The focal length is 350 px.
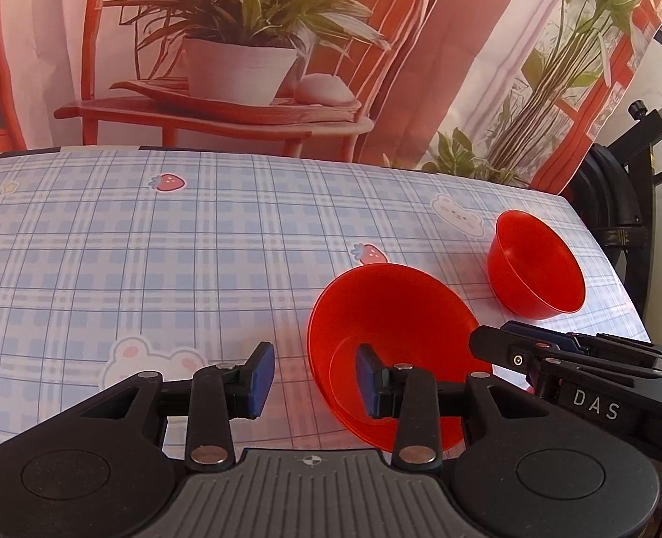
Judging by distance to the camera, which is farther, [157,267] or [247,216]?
[247,216]

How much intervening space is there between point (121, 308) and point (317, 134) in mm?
358

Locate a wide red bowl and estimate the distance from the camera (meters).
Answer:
(391, 325), 0.215 meters

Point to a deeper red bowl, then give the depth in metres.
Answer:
(534,269), 0.303 metres

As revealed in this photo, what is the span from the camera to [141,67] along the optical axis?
0.31 meters

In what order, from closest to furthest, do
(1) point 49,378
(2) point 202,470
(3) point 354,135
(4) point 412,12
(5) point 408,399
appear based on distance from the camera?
(2) point 202,470
(5) point 408,399
(1) point 49,378
(4) point 412,12
(3) point 354,135

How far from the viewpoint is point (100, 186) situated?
9.03 inches

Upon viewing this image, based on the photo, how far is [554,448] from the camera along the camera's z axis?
0.05m

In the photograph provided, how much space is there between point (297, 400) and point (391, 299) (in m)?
0.08

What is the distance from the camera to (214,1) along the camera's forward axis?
267 millimetres

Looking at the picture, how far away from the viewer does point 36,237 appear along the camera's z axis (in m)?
0.19

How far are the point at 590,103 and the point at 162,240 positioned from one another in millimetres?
708

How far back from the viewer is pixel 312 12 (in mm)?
306

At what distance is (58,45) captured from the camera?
0.24m

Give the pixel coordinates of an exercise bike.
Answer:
(637, 174)

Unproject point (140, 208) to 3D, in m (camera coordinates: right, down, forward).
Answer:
(-0.140, -0.044, 0.229)

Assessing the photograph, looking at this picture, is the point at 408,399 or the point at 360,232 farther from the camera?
the point at 360,232

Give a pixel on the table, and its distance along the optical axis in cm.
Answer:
(130, 255), 20.7 cm

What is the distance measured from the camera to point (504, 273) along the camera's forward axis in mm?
253

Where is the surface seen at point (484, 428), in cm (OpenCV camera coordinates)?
(3.3, 3.4, 6.5)

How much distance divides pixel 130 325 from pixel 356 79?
38.1cm
